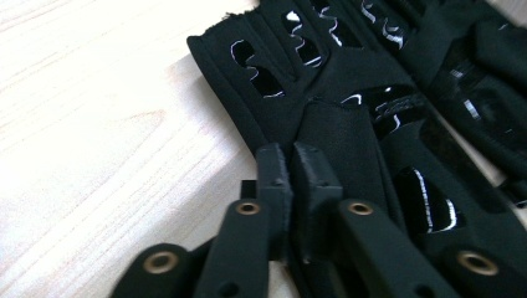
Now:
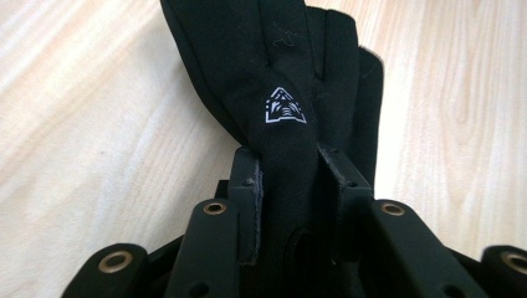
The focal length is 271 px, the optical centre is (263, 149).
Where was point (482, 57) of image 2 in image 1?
out of view
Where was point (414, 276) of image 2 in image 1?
on the gripper
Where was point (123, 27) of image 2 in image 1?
out of view
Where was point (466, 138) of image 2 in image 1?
out of view
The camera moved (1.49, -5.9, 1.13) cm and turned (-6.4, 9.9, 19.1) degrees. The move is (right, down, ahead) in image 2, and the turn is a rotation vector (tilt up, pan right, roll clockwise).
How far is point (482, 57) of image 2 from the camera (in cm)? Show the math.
In image 1: out of view, so can't triangulate
Depth ≈ 18.6 cm
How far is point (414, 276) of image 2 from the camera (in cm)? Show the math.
In image 1: it moves with the camera, so can't triangulate
Depth ≈ 5.0 cm
